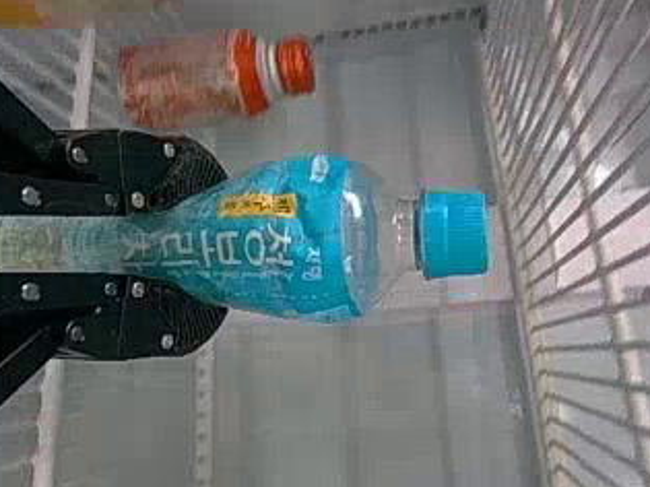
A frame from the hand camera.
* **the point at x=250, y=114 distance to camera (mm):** 315
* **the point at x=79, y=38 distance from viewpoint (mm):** 291
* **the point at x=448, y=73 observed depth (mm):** 433
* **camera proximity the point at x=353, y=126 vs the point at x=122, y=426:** point at x=122, y=426
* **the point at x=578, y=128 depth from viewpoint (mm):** 201
